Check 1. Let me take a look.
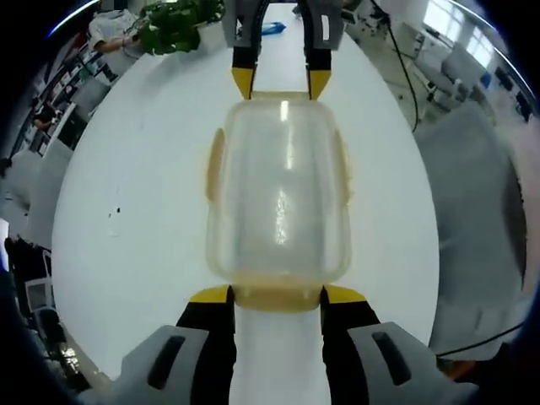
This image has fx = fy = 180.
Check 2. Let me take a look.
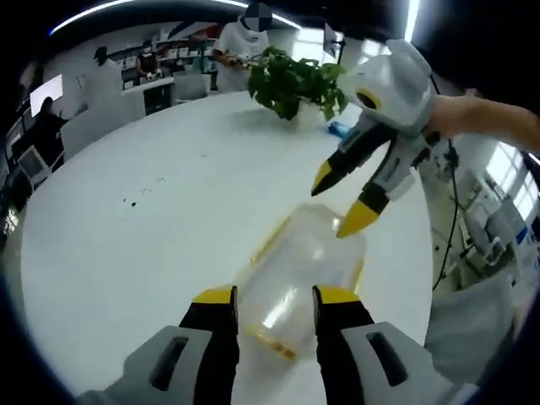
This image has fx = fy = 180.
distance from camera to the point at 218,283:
0.210 metres
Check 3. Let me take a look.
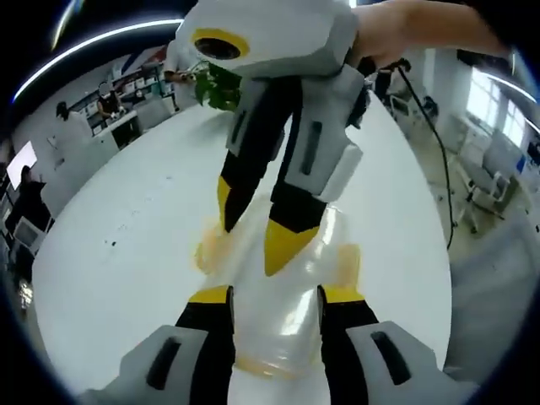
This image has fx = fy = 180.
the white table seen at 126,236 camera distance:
0.254 metres
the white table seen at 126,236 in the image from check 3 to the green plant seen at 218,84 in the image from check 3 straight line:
0.483 metres
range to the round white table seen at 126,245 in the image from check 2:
0.212 metres
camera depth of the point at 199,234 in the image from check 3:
0.258 metres
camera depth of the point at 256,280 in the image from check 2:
0.223 metres
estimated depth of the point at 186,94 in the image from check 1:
0.337 metres
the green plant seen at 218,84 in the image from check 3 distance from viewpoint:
0.445 metres
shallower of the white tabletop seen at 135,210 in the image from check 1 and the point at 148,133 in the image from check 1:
the white tabletop seen at 135,210 in the image from check 1
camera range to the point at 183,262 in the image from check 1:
0.219 metres
